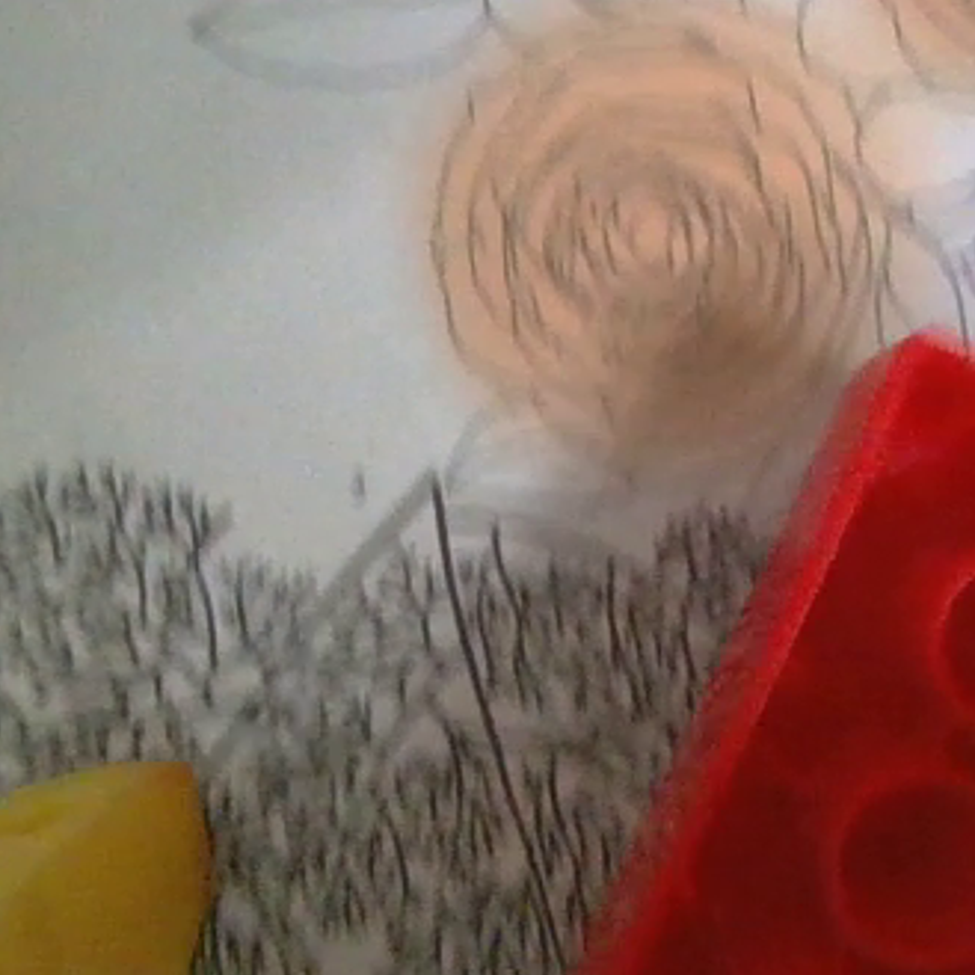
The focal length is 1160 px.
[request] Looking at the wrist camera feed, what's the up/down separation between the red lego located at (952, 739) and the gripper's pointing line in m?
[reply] Should be 0.020 metres up.
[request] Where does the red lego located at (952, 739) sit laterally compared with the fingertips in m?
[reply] Probably 0.018 metres to the right.
